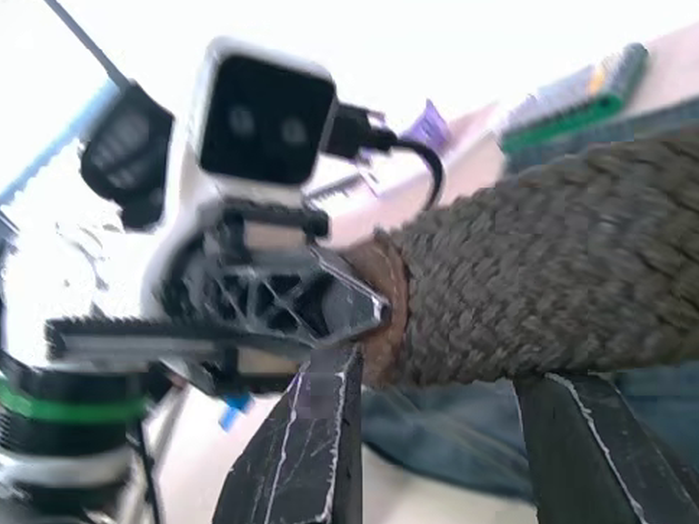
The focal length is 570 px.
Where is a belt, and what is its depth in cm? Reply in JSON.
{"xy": [636, 260], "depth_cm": 7.8}
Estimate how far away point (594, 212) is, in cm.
8.2
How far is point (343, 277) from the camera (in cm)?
11.7
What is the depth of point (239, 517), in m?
0.061
